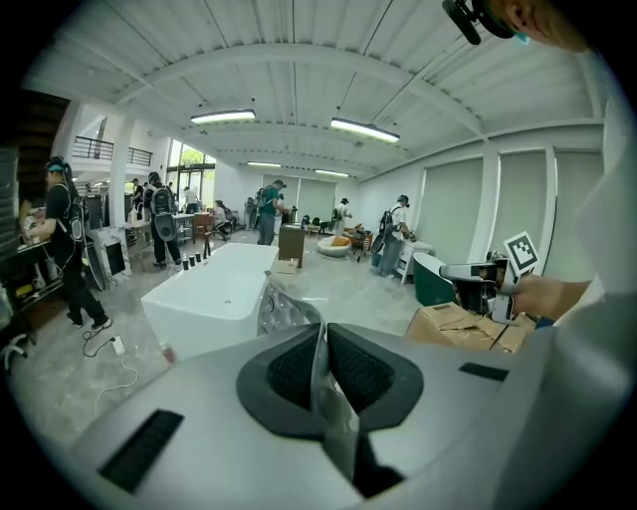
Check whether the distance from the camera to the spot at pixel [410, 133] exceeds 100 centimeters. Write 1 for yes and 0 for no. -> 1
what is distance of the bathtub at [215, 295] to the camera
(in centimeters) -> 81.5 centimeters or so.
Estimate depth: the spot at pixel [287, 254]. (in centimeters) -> I'd say 275.8 centimeters.
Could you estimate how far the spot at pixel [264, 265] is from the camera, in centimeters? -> Around 137.0 centimeters.
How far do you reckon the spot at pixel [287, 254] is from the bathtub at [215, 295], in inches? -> About 77.0 inches apart.
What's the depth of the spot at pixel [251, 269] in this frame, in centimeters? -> Around 125.2 centimeters.
